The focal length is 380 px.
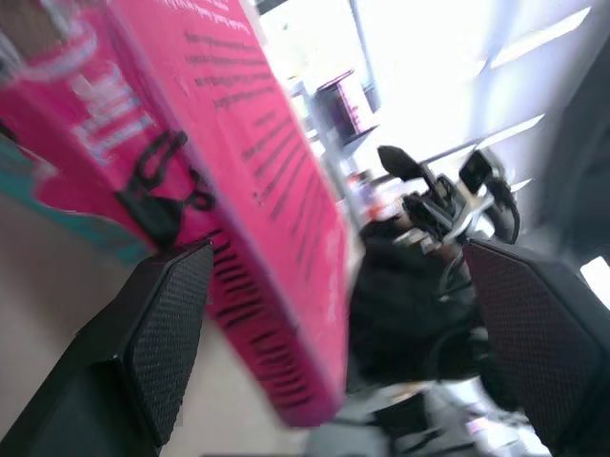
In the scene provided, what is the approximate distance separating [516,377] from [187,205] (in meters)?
0.087

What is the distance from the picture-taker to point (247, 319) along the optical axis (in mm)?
123

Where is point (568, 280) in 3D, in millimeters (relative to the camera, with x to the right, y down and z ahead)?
(49, 9, 69)

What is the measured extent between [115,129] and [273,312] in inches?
2.77

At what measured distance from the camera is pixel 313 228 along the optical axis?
7.31 inches

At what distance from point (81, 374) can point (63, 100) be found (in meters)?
0.057

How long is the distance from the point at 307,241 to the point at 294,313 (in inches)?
1.97

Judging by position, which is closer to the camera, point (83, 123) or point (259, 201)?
point (83, 123)

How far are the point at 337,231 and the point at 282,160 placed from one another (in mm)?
79

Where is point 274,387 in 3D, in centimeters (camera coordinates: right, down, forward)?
(-1.1, 5.7, 13.5)

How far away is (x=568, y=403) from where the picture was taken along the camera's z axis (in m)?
0.061

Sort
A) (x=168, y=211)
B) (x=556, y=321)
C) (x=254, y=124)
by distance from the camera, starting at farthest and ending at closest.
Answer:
1. (x=254, y=124)
2. (x=168, y=211)
3. (x=556, y=321)

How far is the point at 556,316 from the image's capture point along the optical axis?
0.214 ft

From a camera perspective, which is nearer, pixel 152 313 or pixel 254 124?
pixel 152 313

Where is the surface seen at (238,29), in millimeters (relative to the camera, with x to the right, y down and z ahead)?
(-35, -105, 194)

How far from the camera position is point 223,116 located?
5.09 inches

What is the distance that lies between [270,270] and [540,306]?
0.245 ft

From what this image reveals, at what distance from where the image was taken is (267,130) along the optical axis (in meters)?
0.174

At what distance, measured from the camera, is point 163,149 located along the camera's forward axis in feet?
0.305

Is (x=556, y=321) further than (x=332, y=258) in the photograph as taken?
No

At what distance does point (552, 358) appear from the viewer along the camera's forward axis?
0.065 meters

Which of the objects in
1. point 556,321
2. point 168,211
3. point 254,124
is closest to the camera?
point 556,321

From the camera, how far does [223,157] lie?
11.4 cm
